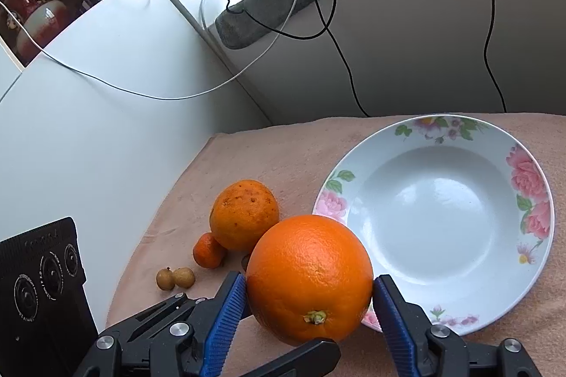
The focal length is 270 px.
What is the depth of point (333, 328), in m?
0.100
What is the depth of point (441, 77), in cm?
32.1
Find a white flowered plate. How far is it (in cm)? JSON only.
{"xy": [447, 202], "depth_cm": 18.5}
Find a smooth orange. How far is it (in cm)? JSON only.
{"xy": [308, 277], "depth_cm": 10.0}
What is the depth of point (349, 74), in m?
0.389
